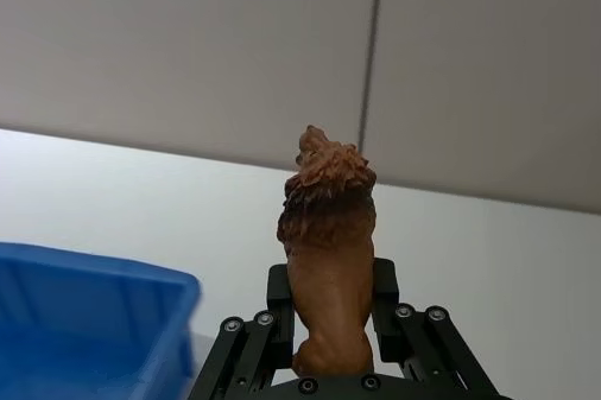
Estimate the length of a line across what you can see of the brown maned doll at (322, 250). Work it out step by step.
Physical span ≈ 3.0 cm
Endpoints: (285, 250), (373, 252)
Span in the image = √((373 − 285)² + (252 − 250)²) = 88 px
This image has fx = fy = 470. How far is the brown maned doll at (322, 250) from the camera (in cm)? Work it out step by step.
Distance from the camera = focal length × physical span / span in the image = 470 × 3.0 / 88 = 16.0 cm
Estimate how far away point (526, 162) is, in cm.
48.1
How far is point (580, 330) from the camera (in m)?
0.358
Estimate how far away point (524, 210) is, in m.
0.476
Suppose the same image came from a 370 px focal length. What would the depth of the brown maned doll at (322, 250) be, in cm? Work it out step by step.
Distance from the camera = focal length × physical span / span in the image = 370 × 3.0 / 88 = 12.6 cm
